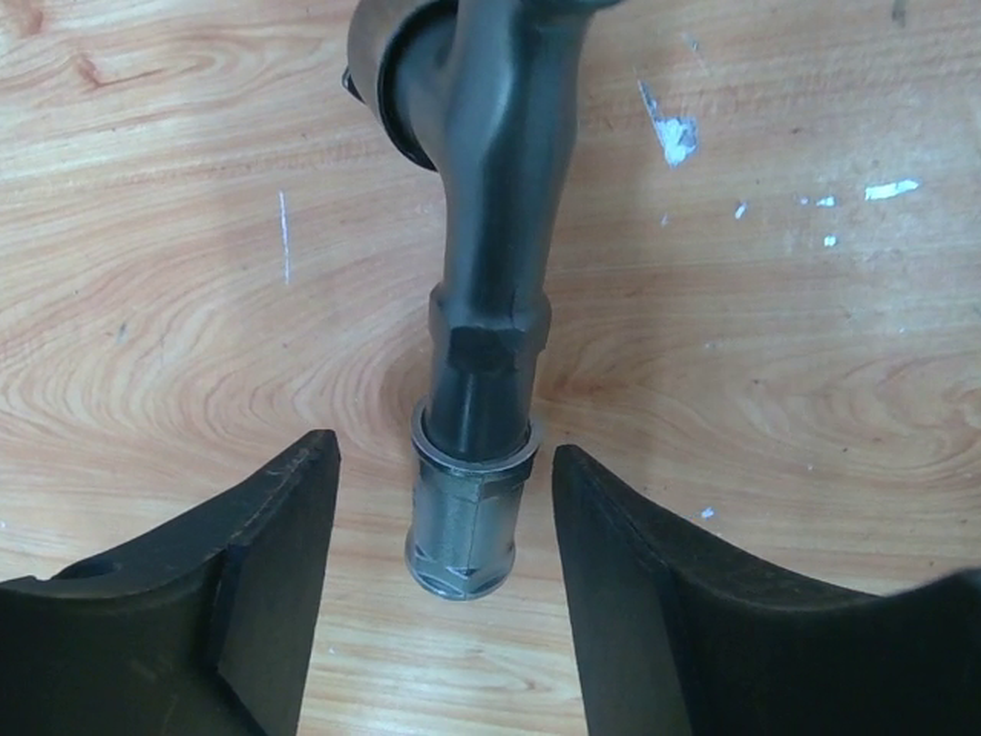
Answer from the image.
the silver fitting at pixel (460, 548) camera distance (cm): 14
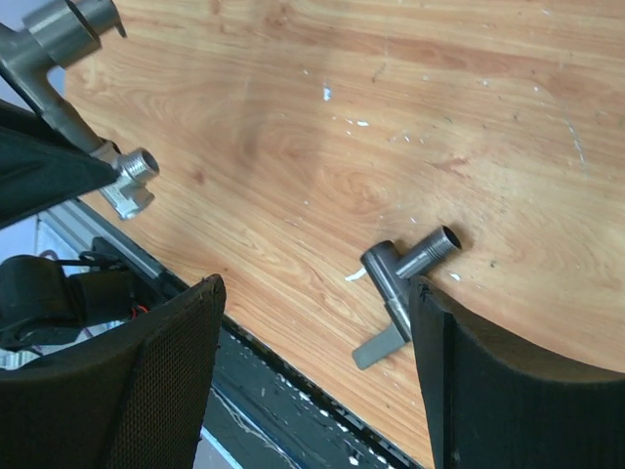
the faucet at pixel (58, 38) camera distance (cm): 22
